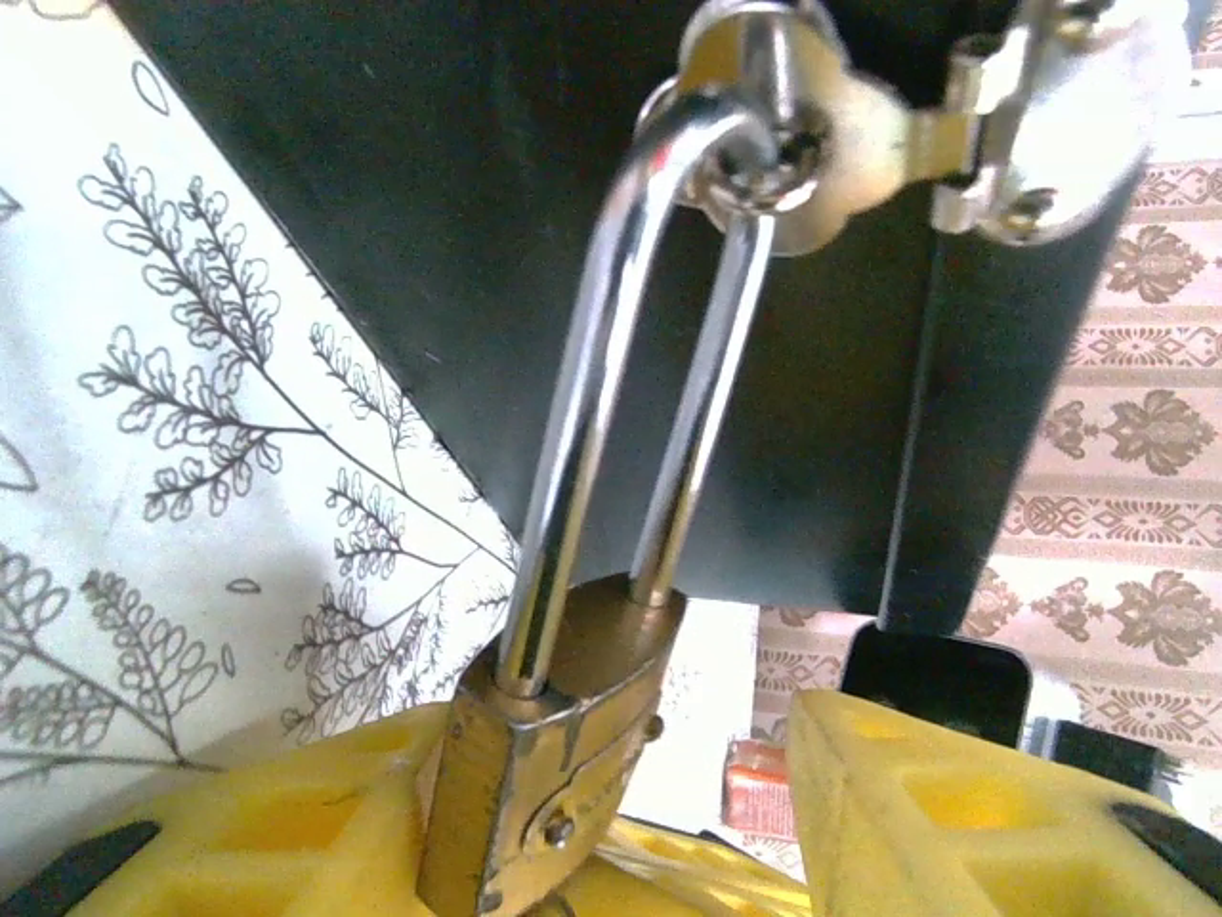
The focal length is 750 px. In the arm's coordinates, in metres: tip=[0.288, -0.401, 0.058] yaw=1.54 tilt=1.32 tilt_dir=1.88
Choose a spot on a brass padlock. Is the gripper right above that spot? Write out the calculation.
Brass padlock: pixel (554, 765)
Spot straight below the gripper: (361, 699)
Error right in the image ≈ -0.024 m, after correcting for the viewing angle (in raw pixels, the point is right of the landing spot)
Error up in the image ≈ 0.008 m, after correcting for the viewing angle (in raw pixels, the point is below the landing spot)
Image right, in the arm's axes = (cos(yaw), sin(yaw)) = (cos(1.54), sin(1.54)) = (0.031, 1.000)
Image up, in the arm's axes = (-sin(yaw), cos(yaw)) = (-1.000, 0.031)
Move = error right × image right + error up × image up = -0.024 × (0.031, 1.000) + 0.008 × (-1.000, 0.031) = (-0.009, -0.024) m
Target = tip + move = (0.288, -0.401) + (-0.009, -0.024) = (0.279, -0.425) m
Distance to move = √((-0.009)² + (-0.024)²) = 0.026 m
Lined up (within 0.02 m)? 0.026 ≥ 0.02, so no
